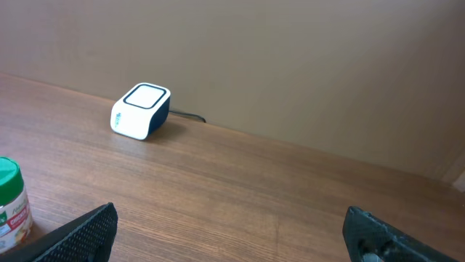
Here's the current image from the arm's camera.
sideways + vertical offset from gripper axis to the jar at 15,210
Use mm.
To center the jar at 15,210 on the tool axis, the gripper moves 222 mm to the left and 104 mm down.
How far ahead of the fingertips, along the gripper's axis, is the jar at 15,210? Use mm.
Only counting the approach direction, the jar at 15,210 is forward of the fingertip plane by 111 mm.
